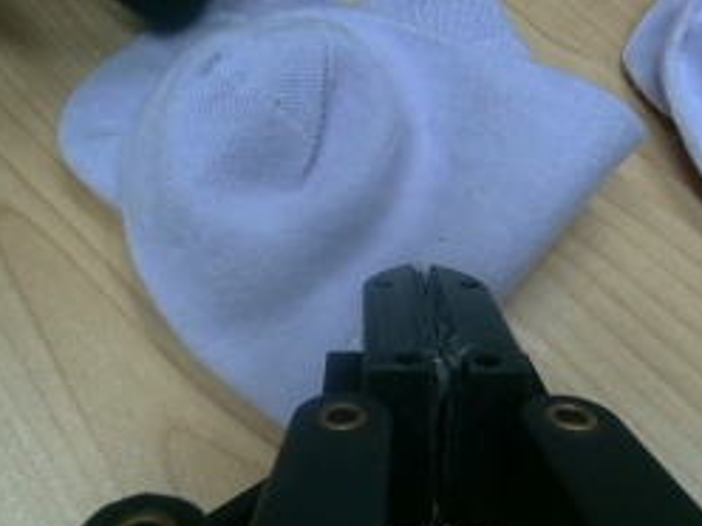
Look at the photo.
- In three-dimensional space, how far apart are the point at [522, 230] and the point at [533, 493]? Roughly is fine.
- roughly 50 millimetres
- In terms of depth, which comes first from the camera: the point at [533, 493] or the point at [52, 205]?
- the point at [533, 493]
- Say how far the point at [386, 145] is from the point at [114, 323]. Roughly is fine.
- roughly 60 millimetres
